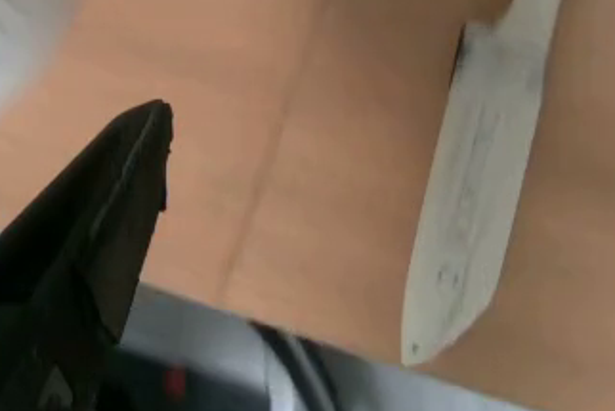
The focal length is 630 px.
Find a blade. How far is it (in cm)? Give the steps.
Position in the image: (493, 106)
Endpoints: (450, 87), (539, 109)
Span in the image = √((539 − 450)² + (109 − 87)²) = 92 px
Physical span ≈ 4.4 cm
Depth = focal length × physical span ÷ span in the image = 630 × 4.4 ÷ 92 = 30.1 cm
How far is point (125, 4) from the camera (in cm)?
33.9
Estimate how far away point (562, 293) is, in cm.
29.0
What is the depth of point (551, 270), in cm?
29.3
